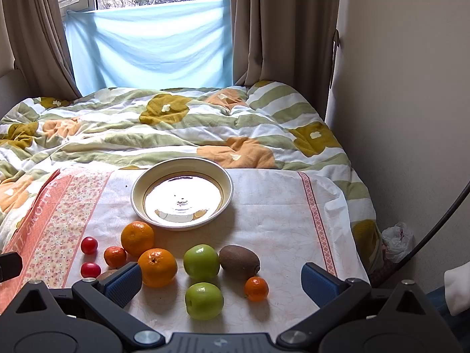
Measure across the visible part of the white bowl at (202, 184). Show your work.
Physical size ≈ 20.2 cm
Opposite edges: (131, 204), (232, 183)
Size in the image = √((232 − 131)² + (204 − 183)²) = 103 px
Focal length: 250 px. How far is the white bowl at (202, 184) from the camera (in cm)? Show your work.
Distance = focal length × physical size / size in the image = 250 × 20.2 / 103 = 49.0 cm
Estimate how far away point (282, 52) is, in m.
1.18
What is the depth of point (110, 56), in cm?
141.1
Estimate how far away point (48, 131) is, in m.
1.05
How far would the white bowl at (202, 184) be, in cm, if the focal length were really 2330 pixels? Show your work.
Distance = focal length × physical size / size in the image = 2330 × 20.2 / 103 = 457.0 cm
